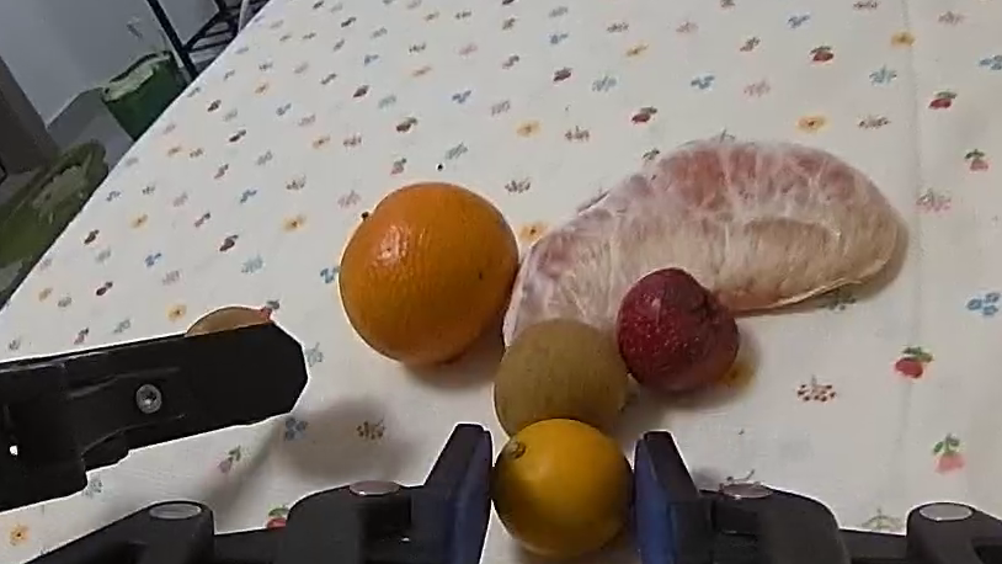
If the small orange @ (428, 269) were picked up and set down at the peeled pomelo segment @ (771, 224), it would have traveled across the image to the right.
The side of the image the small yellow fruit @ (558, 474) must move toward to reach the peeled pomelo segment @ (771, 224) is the right.
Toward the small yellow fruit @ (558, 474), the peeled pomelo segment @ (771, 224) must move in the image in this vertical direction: down.
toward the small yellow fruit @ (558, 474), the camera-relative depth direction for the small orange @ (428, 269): closer
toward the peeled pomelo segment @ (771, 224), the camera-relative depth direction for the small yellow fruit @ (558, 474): farther
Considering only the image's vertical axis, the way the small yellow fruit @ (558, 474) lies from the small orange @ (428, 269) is down.
